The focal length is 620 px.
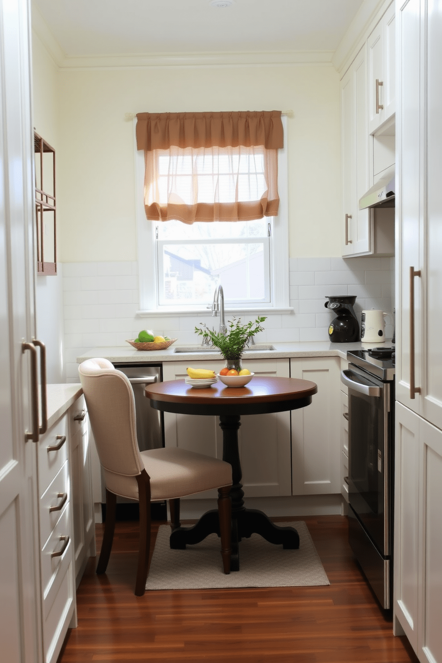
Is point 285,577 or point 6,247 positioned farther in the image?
point 285,577

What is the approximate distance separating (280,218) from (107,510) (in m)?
2.25

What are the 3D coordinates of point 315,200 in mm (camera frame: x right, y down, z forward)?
(640, -888, 4223)

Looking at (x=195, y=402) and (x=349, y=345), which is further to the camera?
(x=349, y=345)

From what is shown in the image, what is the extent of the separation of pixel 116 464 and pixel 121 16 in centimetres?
249

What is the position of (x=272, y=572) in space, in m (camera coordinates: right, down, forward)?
(0.25, 1.14, 2.94)

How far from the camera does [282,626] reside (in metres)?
2.46

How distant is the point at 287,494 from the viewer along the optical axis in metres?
3.70

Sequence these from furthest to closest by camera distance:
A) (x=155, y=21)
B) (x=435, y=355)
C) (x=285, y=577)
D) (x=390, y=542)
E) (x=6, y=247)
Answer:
(x=155, y=21)
(x=285, y=577)
(x=390, y=542)
(x=435, y=355)
(x=6, y=247)

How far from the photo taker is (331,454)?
12.2ft

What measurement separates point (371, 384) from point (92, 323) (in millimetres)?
2212

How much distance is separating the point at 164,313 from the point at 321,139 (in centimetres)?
158

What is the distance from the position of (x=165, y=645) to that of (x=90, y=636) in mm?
318

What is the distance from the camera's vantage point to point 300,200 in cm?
422

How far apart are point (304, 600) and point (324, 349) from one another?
151 cm

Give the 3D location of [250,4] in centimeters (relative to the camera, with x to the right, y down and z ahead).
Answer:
(16, -181, 344)

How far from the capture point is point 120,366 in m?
3.64

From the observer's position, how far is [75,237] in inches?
165

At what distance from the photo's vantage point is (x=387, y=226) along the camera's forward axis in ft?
11.7

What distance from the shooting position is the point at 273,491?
370cm

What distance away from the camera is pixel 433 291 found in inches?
74.1

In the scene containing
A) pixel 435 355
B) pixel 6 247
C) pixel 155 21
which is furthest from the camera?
pixel 155 21

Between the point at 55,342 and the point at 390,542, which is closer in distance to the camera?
the point at 390,542
